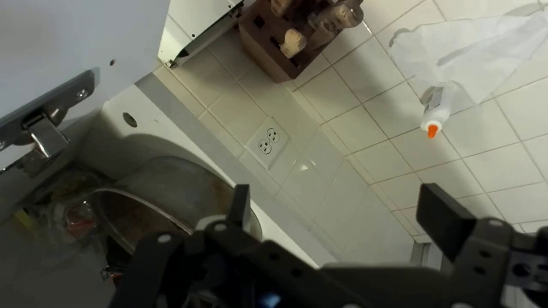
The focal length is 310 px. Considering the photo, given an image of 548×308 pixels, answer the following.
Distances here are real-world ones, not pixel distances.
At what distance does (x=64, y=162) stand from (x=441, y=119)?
0.554m

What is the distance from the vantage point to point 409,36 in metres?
0.562

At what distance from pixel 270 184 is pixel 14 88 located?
535mm

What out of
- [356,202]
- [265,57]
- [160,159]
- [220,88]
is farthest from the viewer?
[356,202]

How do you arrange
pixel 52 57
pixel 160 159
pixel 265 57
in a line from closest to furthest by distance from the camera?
pixel 52 57, pixel 160 159, pixel 265 57

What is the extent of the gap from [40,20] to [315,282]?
0.142 meters

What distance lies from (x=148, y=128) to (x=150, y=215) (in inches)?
5.00

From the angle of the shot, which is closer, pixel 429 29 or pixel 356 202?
pixel 429 29

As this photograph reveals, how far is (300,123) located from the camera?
2.510ft

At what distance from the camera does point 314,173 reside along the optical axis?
748 mm

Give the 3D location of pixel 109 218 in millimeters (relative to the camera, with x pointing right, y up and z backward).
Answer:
(-166, -62, -312)

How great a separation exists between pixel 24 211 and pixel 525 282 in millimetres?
427

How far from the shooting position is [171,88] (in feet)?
1.889

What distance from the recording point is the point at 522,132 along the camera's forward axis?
598 mm

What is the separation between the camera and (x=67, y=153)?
0.328 metres

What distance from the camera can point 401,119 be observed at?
0.690m

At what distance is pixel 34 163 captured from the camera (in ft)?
0.651

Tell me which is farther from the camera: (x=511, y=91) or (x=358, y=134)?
(x=358, y=134)

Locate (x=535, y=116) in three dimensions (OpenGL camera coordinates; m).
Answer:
(0.469, 0.071, -0.570)

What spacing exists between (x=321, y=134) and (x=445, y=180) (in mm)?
313

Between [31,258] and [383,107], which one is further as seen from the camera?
[383,107]

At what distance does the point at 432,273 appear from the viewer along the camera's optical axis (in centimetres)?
9.3

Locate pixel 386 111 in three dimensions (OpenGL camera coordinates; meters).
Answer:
(0.242, 0.099, -0.694)
